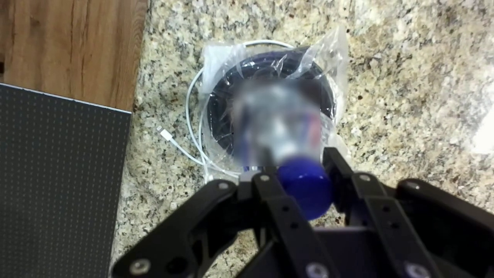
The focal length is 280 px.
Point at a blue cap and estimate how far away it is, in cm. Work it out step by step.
Pixel: (307, 189)
Edges: (290, 160), (326, 210)
Span in the image = sqrt((326 - 290)^2 + (210 - 160)^2) = 62 px
True span ≈ 3.3 cm
Depth = focal length * true span / span in the image = 280 * 3.3 / 62 = 14.9 cm
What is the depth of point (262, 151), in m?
0.183
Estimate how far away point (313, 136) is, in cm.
18.1
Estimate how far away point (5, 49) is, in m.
1.073
